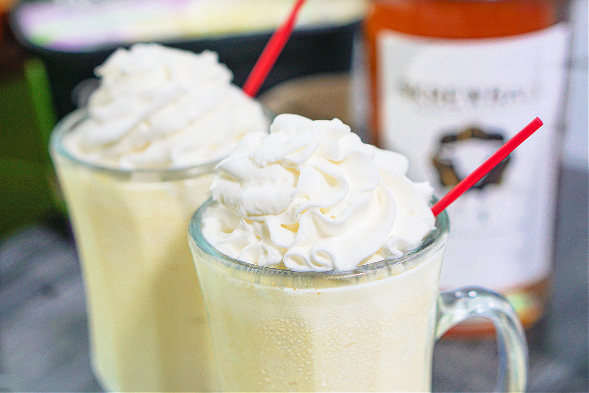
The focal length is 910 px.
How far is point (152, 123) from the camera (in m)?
0.355
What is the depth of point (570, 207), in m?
0.543
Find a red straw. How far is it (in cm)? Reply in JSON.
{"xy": [486, 167], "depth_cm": 27.5}
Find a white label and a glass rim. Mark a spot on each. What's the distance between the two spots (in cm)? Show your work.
White label: pixel (468, 129), depth: about 41.7 cm
Glass rim: pixel (327, 275), depth: about 26.2 cm
Gap across the image: about 8.8 cm
Depth gap = 41.7 - 26.2 = 15.5 cm
Distance = sqrt(gap across the image^2 + depth gap^2) = sqrt(8.8^2 + 15.5^2) = 17.8 cm
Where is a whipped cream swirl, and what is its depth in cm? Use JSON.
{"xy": [315, 199], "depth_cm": 27.6}
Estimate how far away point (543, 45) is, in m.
0.402
